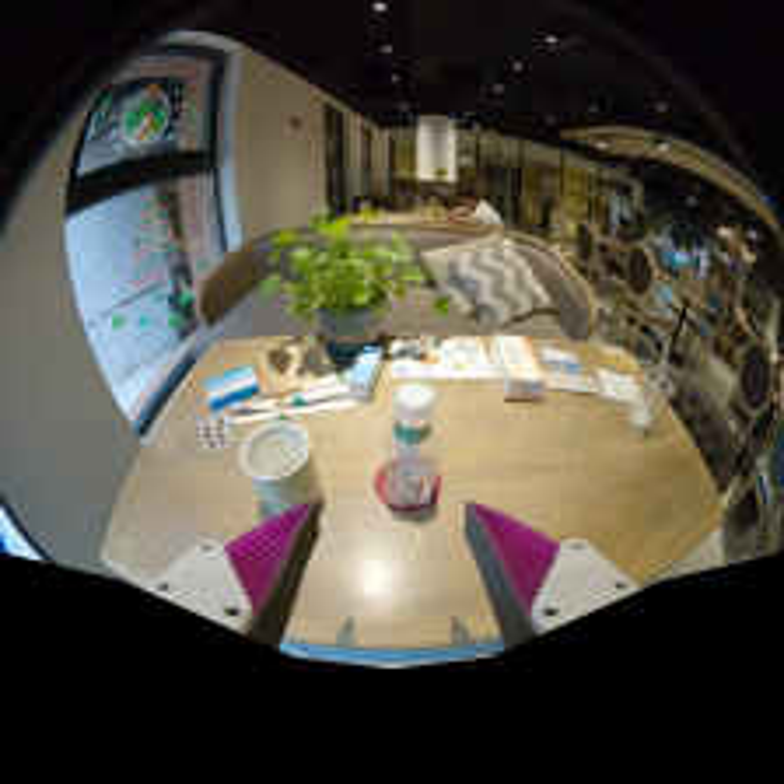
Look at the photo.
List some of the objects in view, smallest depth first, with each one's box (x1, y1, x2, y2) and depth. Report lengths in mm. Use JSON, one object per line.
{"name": "clear plastic bottle", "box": [385, 382, 438, 508], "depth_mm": 304}
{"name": "white cup", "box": [238, 424, 322, 514], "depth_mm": 379}
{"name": "white cup", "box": [630, 374, 662, 430], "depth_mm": 443}
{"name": "pill blister pack", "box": [200, 413, 231, 455], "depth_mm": 458}
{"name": "green potted plant", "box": [259, 206, 427, 357], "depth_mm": 523}
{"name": "blue and white box", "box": [206, 368, 259, 410], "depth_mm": 526}
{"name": "orange and white box", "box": [490, 336, 546, 399], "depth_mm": 533}
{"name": "blue and white box", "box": [346, 346, 382, 402], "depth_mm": 536}
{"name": "grey chevron pillow", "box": [448, 238, 556, 326], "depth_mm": 1242}
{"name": "brown sofa", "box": [192, 224, 598, 357], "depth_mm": 1277}
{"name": "grey chevron pillow", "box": [420, 231, 500, 318], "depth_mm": 1372}
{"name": "wooden chair", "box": [574, 220, 598, 284], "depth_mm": 2303}
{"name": "wooden chair", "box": [550, 206, 574, 262], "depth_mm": 3043}

